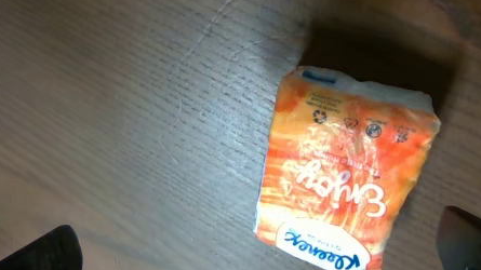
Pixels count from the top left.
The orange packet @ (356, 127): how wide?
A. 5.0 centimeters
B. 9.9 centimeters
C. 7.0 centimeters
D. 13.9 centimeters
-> A
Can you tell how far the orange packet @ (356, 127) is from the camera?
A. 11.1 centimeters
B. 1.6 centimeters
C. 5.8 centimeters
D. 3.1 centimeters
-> A
